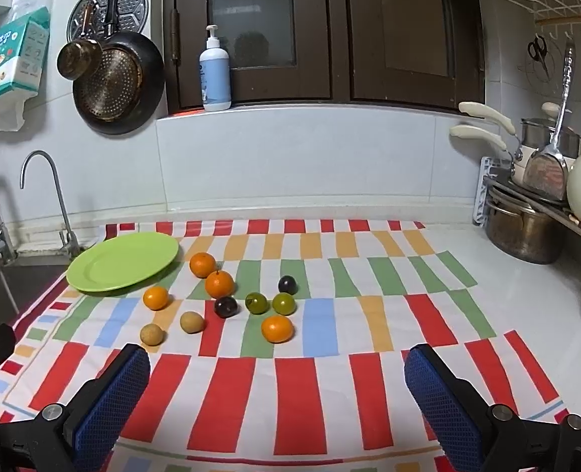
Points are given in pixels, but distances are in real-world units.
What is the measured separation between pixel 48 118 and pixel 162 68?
1.079ft

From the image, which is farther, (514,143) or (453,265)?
(514,143)

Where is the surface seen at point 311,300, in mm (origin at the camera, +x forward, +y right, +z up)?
(411, 28, -86)

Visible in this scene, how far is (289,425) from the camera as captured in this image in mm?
233

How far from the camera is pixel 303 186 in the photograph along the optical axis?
2.092ft

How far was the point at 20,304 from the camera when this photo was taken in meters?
0.410

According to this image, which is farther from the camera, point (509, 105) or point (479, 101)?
point (479, 101)

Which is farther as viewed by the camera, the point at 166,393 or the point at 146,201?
the point at 146,201

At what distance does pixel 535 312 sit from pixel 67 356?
0.651 metres

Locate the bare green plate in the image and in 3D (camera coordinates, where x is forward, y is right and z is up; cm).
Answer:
(123, 268), at (49.0, -29.6, -5.4)

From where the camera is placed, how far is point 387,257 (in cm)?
51.5

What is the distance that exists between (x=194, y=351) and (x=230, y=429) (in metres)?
0.114

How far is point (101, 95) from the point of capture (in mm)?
493

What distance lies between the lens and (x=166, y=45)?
0.546m

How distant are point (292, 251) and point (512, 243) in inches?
17.46

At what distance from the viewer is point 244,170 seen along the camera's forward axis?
62.0 cm

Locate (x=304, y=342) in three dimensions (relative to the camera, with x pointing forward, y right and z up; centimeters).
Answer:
(33.5, 1.6, -11.9)

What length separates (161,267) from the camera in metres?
0.460
